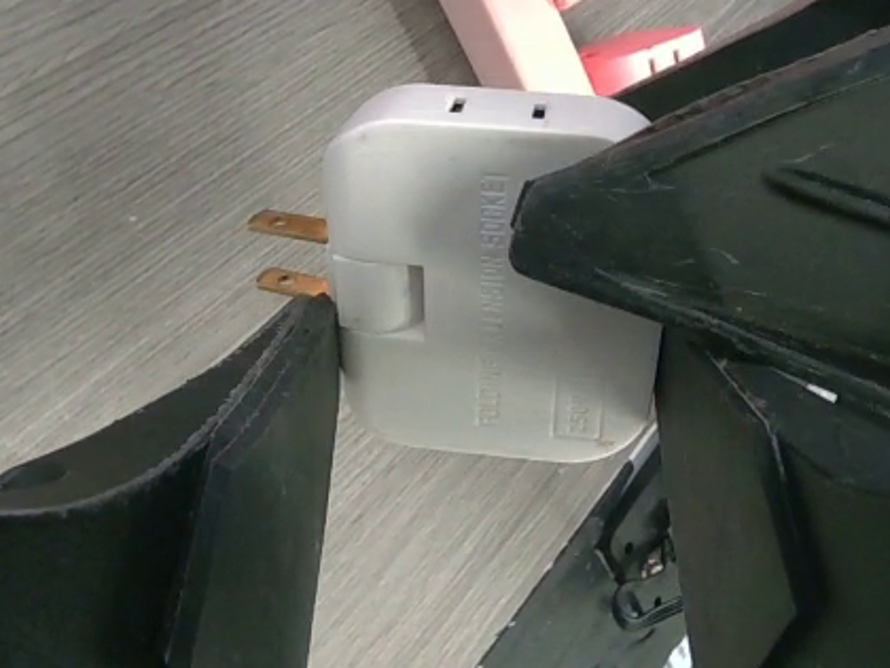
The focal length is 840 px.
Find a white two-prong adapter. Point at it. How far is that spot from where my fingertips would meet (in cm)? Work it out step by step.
Where the fingertips would meet: pixel (498, 320), depth ≈ 14.9 cm
White two-prong adapter: pixel (469, 357), depth ≈ 13.7 cm
Ahead = object depth - fingertip depth = 13.7 - 14.9 = -1.2 cm
Right of the fingertips ≈ -0.4 cm
Down from the fingertips ≈ 0.5 cm
Straight-line distance = √(ahead² + right² + down²) = √((-1.2)² + (-0.4)² + 0.5²) = 1.4 cm
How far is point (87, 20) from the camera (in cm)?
24.9
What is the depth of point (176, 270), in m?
0.267
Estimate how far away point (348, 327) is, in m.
0.138
